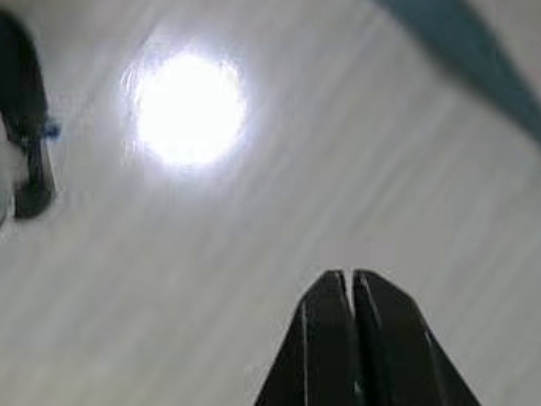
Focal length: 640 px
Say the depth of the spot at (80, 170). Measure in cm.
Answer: 61.5 cm
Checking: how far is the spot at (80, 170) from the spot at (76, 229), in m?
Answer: 0.060 m
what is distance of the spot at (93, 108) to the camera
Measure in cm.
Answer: 60.5 cm
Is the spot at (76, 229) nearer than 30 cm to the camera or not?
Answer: no
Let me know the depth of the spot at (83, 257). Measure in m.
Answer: 0.638 m
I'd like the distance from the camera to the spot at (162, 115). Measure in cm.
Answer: 61.7 cm
